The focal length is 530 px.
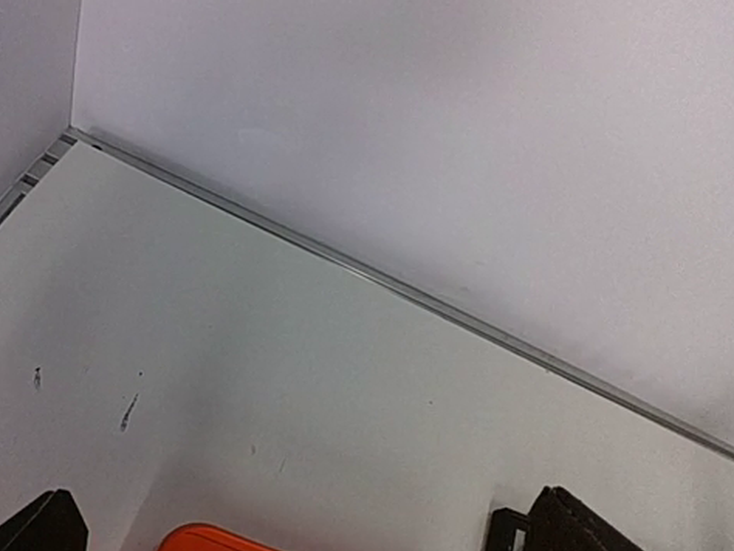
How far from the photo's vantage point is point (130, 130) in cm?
40.6

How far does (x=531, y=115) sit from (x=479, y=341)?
0.208 meters

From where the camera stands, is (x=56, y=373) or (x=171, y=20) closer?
(x=56, y=373)

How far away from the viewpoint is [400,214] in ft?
1.393

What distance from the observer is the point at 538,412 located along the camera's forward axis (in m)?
0.446

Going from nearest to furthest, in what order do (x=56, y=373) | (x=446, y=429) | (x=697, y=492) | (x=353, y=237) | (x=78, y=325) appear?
1. (x=56, y=373)
2. (x=78, y=325)
3. (x=446, y=429)
4. (x=353, y=237)
5. (x=697, y=492)

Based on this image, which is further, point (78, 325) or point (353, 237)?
point (353, 237)

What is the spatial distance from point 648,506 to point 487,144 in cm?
38.5

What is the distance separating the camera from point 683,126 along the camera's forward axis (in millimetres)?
317

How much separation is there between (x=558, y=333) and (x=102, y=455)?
412 mm

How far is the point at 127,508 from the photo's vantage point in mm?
264

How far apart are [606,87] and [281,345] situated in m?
0.288

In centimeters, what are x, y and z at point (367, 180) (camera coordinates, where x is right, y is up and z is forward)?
(0.1, 7.4, 40.6)

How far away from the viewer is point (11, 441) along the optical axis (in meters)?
0.250

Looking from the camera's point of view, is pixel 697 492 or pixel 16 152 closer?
pixel 16 152

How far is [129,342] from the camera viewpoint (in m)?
0.321

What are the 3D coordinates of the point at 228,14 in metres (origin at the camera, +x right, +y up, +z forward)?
(-0.091, 0.178, 0.320)

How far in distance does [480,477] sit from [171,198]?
0.330 meters

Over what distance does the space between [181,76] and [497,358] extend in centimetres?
35.5

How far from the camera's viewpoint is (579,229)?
40.1 centimetres

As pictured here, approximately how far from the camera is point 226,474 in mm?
304

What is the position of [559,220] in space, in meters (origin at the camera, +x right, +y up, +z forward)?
(0.153, 0.042, 0.399)

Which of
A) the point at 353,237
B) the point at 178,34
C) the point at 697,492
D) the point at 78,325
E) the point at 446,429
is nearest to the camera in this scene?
the point at 78,325
